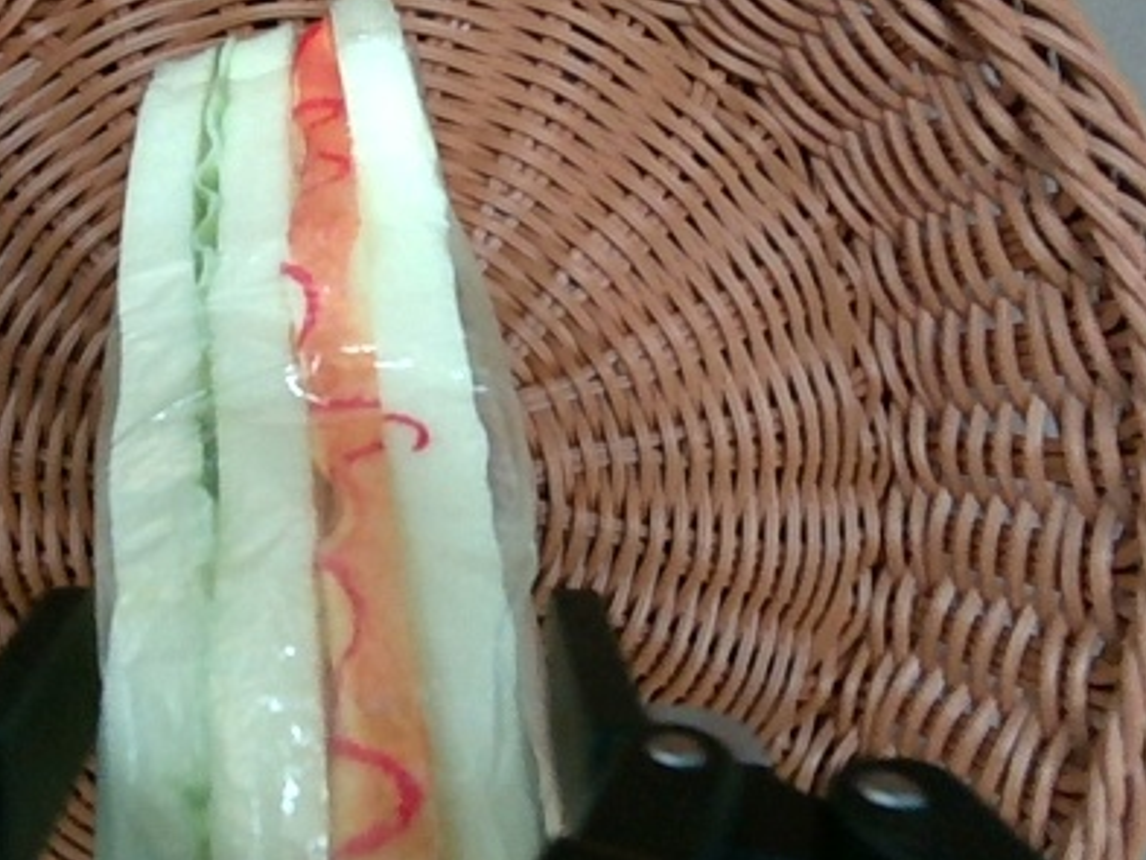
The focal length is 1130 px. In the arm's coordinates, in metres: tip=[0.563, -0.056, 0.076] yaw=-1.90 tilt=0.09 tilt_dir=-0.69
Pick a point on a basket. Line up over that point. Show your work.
Basket: at (809, 188)
Going straight down, the gripper lands at: (329, 636)
Gap right in the image ≈ 0.093 m
Gap up in the image ≈ 0.064 m
Image right, in the arm's axes = (cos(yaw), sin(yaw)) = (cos(-1.90), sin(-1.90)) = (-0.323, -0.946)
Image up, in the arm's axes = (-sin(yaw), cos(yaw)) = (0.946, -0.323)
Move = gap right × image right + gap up × image up = 0.093 × (-0.323, -0.946) + 0.064 × (0.946, -0.323) = (0.031, -0.109) m
New position = tip + move = (0.563, -0.056) + (0.031, -0.109) = (0.594, -0.165) m
Length of the move = √(0.031² + (-0.109)²) = 0.113 m
Already lined up (within 0.02 m)? 0.113 ≥ 0.02, so no
